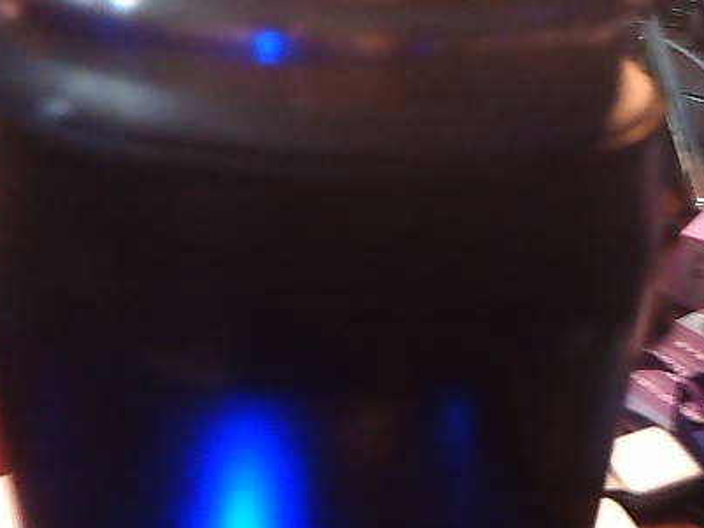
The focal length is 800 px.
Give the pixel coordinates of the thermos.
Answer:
[320, 367]

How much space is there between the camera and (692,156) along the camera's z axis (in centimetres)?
52.5

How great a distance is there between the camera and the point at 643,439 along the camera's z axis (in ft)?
0.932

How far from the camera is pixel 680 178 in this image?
1.692ft

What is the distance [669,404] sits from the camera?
11.87 inches

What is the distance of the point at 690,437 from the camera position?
0.280m

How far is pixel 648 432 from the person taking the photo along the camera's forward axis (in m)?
0.287
